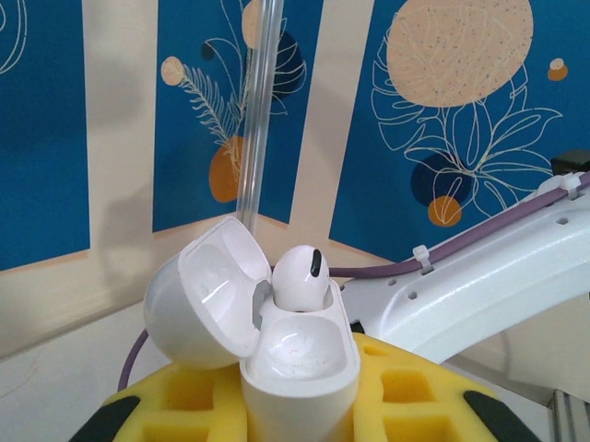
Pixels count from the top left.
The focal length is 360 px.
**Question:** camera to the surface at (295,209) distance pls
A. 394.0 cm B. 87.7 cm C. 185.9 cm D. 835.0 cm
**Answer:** B

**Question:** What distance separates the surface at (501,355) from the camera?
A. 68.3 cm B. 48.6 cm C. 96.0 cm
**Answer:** A

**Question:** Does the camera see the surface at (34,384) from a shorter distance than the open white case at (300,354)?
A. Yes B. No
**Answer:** B

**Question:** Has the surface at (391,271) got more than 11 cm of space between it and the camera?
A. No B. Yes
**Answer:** B

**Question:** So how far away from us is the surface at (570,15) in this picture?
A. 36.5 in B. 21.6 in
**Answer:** B

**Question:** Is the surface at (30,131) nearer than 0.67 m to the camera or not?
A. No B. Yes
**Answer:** B

